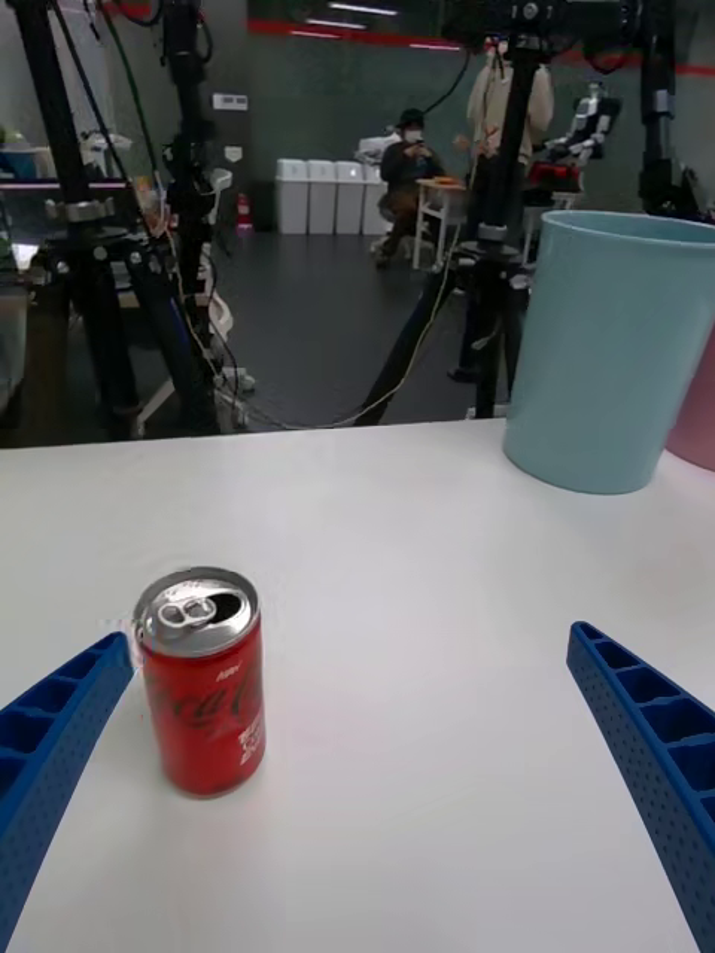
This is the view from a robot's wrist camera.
> Whats the length of the can @ [201, 681]
around 4.3 in
> Judging by the image, how wide do you think the can @ [201, 681] is?
around 2.0 in
> Find the depth of the blue bin @ [611, 350].
around 18.5 in
